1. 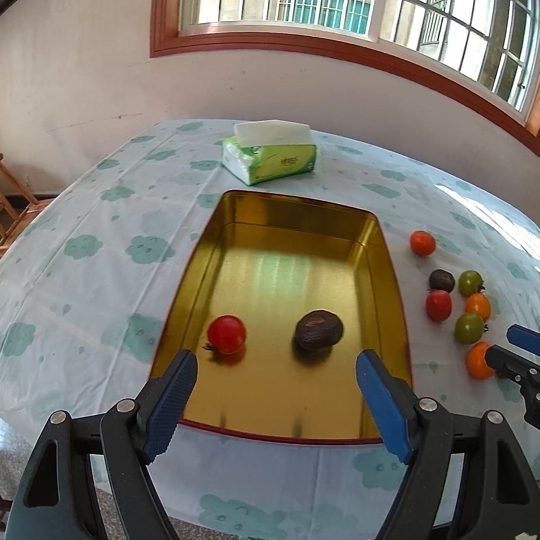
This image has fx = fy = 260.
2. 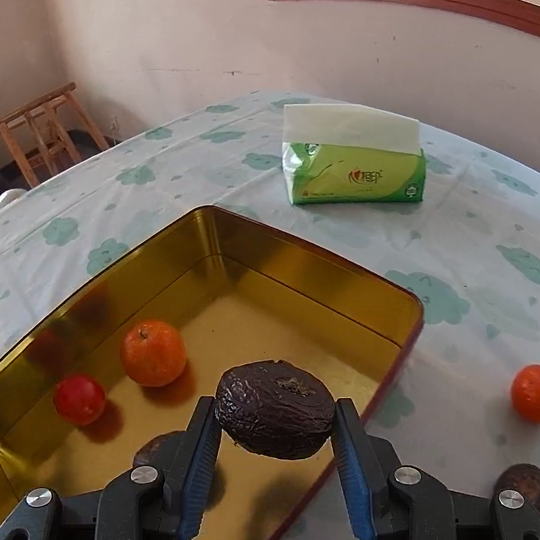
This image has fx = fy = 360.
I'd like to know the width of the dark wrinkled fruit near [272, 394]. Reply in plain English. roughly 38 mm
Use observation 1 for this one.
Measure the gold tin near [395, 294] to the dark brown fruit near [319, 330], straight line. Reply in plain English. Estimated: 75 mm.
